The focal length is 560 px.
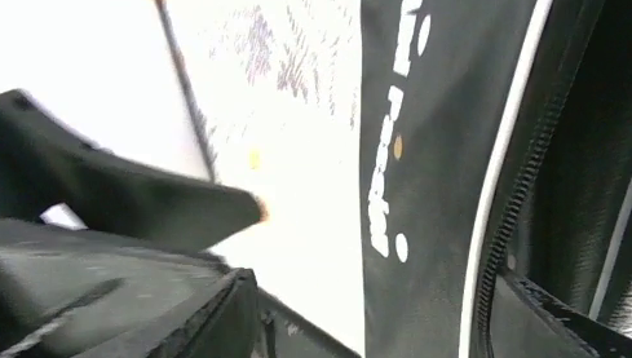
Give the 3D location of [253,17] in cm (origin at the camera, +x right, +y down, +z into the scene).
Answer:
(-3.8, -10.1, 36.2)

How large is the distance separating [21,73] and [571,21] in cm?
67.3

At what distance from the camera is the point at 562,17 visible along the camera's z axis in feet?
0.423

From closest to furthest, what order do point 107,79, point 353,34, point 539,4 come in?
point 539,4, point 353,34, point 107,79

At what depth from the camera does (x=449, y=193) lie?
0.172 m

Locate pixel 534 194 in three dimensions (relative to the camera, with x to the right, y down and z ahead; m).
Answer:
(0.079, 0.006, 0.195)

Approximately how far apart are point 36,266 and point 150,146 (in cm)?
28.9

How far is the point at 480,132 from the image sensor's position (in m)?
0.154

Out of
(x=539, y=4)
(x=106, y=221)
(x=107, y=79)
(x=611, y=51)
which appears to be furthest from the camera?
(x=107, y=79)

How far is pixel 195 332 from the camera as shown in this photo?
10.2 centimetres

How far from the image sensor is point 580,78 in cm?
17.4

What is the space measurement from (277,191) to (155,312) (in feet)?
0.618

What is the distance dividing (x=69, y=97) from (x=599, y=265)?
66.2cm

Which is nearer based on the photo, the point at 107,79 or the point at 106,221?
the point at 106,221

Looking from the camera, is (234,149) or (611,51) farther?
(234,149)

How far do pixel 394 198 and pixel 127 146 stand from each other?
0.311 m

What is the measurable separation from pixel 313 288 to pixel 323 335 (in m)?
0.031

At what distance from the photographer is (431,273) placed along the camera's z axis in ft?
0.615

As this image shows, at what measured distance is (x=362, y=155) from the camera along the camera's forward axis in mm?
238

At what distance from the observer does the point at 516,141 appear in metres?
0.142

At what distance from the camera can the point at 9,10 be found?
65.7cm

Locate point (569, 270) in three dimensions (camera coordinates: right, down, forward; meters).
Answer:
(0.089, 0.032, 0.187)

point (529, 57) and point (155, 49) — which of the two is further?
point (155, 49)
